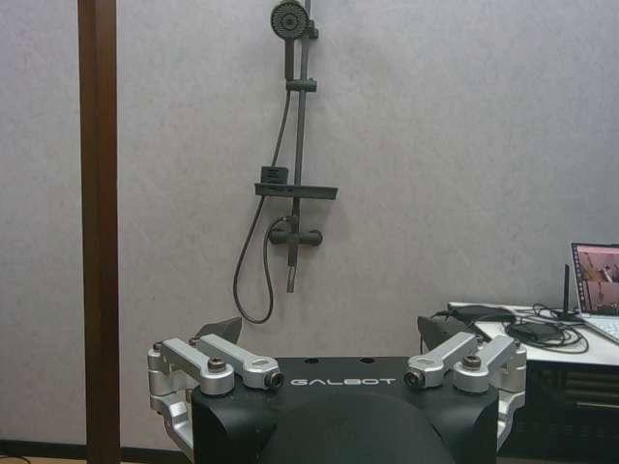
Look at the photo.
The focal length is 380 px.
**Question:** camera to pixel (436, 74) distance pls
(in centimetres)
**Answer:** 134.6 centimetres.

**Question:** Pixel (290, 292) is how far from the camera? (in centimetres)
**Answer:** 133.4 centimetres.

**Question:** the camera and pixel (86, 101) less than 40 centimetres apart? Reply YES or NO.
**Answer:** NO.

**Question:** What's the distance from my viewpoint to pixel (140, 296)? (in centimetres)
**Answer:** 145.9 centimetres.

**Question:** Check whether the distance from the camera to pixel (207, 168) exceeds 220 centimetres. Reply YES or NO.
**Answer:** NO.

